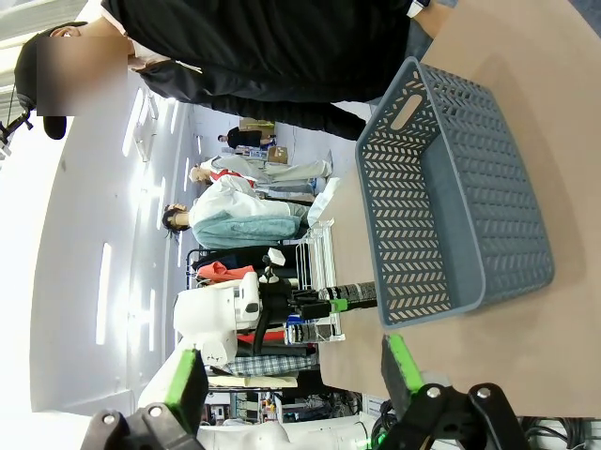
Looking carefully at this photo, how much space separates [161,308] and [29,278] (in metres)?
2.63

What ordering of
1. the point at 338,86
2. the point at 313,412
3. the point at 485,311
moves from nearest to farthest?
1. the point at 485,311
2. the point at 338,86
3. the point at 313,412

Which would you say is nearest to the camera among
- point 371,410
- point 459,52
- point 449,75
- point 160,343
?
point 449,75

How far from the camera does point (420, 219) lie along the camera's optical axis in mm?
525

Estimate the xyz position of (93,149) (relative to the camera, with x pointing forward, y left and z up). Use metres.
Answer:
(2.866, 2.057, 0.815)

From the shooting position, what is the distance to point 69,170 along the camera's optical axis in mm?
2500

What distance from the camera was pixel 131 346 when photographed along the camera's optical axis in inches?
137.61

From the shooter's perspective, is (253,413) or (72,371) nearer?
(72,371)

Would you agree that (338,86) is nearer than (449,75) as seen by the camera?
No

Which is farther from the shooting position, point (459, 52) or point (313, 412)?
point (313, 412)

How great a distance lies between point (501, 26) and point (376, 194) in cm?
33.1

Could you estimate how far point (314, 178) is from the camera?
3060mm

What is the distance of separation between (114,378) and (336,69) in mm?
3661

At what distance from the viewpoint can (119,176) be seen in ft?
11.23

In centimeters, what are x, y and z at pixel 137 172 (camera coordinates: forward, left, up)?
(389.5, 205.4, 73.8)

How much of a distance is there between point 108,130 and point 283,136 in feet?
8.87

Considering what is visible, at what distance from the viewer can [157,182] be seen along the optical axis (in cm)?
450.9

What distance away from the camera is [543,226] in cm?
32.5

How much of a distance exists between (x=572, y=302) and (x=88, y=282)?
341.7 cm

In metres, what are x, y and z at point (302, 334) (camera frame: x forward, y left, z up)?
(1.042, -0.005, -0.324)

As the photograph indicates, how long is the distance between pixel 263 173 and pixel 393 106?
2440 millimetres

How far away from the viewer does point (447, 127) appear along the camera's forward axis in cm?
33.3

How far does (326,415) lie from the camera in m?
3.64
